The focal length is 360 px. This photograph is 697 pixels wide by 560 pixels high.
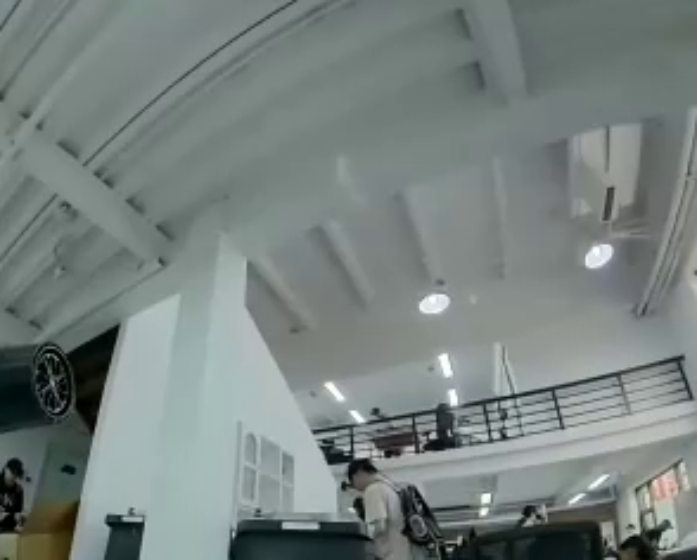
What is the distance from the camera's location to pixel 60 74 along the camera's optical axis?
4.129ft

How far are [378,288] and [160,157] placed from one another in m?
5.93

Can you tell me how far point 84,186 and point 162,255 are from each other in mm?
578

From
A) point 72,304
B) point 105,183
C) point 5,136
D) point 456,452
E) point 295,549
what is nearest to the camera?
point 295,549

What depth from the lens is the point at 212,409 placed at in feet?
3.82

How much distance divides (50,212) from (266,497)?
8.405ft

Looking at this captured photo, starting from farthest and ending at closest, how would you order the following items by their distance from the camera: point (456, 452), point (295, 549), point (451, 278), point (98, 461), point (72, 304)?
point (451, 278)
point (456, 452)
point (72, 304)
point (98, 461)
point (295, 549)

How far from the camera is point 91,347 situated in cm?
234.5

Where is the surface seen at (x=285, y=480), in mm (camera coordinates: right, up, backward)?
(-455, -1713, -2787)

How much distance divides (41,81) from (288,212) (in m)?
1.30

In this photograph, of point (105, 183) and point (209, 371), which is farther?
point (105, 183)

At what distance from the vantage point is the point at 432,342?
290.01 inches

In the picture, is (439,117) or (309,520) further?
(439,117)

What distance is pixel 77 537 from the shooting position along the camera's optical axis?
111.5cm

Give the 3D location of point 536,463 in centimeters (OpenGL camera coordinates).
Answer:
(336.5, -275.8, -569.6)

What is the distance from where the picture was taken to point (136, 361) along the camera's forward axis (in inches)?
77.20

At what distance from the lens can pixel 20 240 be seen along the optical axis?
1.72 metres

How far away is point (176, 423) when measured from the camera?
3.631 ft

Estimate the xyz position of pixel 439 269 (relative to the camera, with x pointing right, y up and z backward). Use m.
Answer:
(1.681, 0.221, -7.198)

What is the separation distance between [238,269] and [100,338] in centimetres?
151.0

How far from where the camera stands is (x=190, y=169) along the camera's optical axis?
1.77 meters

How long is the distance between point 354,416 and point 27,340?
7113 millimetres

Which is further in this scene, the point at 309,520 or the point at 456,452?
the point at 456,452
